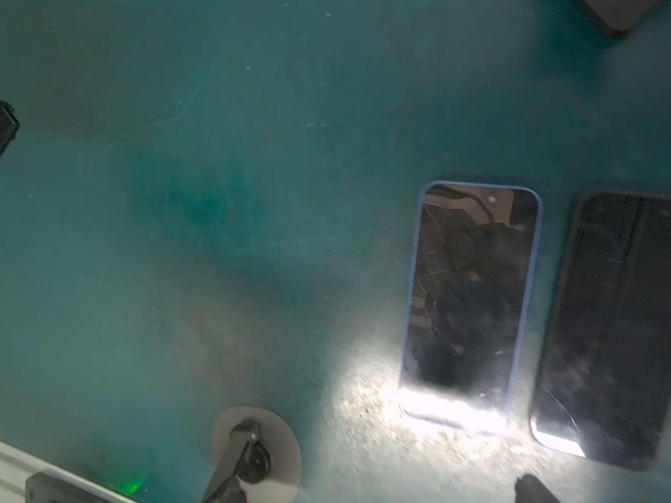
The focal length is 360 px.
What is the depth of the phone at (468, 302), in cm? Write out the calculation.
Real size ≈ 14.8 cm
Endpoints: (454, 427), (483, 184)
Size in the image = sqrt((483 - 454)^2 + (427 - 184)^2) = 245 px
Depth = focal length * real size / size in the image = 360 * 14.8 / 245 = 21.7 cm
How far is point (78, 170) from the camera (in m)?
0.31
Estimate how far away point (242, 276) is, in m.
0.28
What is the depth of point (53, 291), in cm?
33.4
